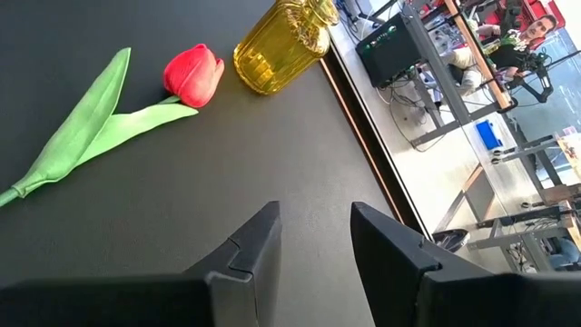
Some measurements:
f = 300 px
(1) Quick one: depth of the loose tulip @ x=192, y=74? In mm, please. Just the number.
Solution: 200
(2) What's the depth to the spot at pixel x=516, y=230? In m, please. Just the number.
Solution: 2.833
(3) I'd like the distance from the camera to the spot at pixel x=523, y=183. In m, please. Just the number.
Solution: 4.304
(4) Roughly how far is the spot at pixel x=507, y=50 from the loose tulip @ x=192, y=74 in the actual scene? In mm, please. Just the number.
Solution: 3113
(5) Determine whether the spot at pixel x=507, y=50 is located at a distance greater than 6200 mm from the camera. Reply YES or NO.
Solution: NO
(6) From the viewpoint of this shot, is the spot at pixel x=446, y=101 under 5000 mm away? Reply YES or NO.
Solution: YES
